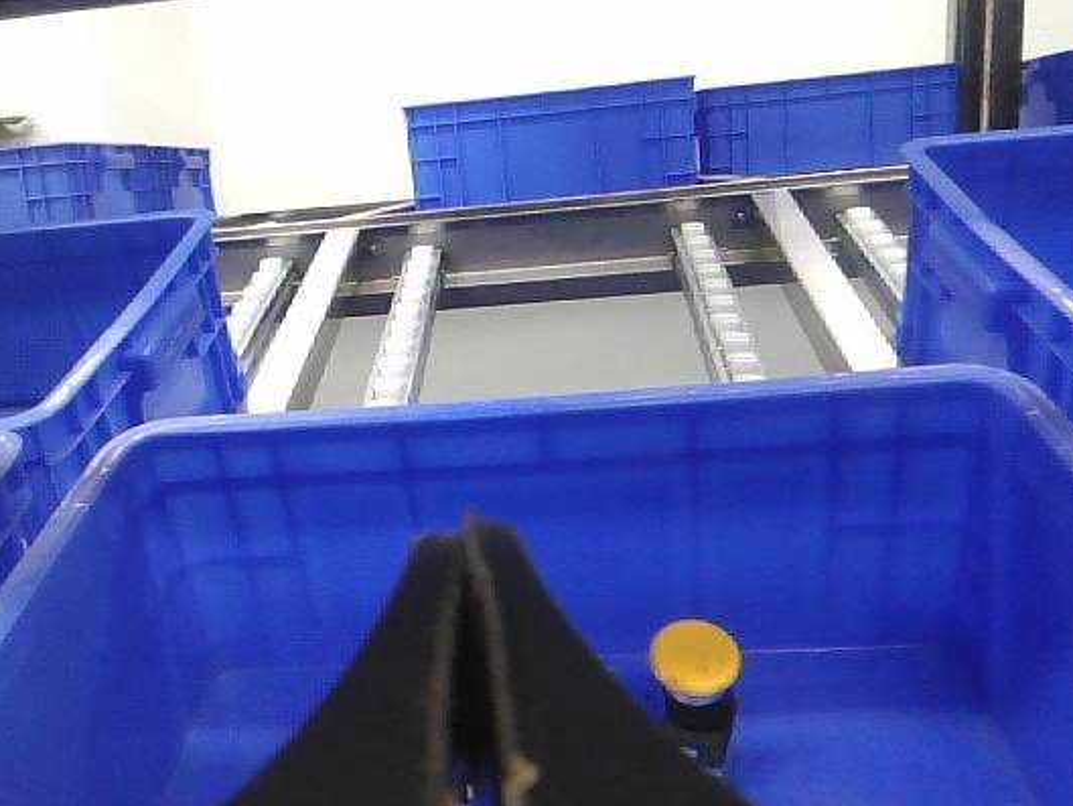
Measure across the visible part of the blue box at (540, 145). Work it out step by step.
Actual span ≈ 39.6 cm
Endpoints: (413, 158), (693, 130)
Span in pixels = sqrt((693 - 413)^2 + (158 - 130)^2) = 281 px
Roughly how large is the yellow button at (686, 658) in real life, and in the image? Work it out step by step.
Actual span ≈ 3.7 cm
Endpoints: (652, 658), (741, 658)
Span in pixels = 741 - 652 = 89 px
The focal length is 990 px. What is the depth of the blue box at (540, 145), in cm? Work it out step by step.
Depth = focal length * actual span / span in pixels = 990 * 39.6 / 281 = 139.5 cm
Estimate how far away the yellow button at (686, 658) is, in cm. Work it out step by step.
Depth = focal length * actual span / span in pixels = 990 * 3.7 / 89 = 41.2 cm
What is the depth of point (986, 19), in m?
1.62
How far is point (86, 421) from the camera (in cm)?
55.7
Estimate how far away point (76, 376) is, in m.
0.55
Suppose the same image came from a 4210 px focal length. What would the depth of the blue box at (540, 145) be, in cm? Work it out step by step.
Depth = focal length * actual span / span in pixels = 4210 * 39.6 / 281 = 593.3 cm
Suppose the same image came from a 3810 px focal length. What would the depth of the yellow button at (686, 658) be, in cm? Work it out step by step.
Depth = focal length * actual span / span in pixels = 3810 * 3.7 / 89 = 158.4 cm
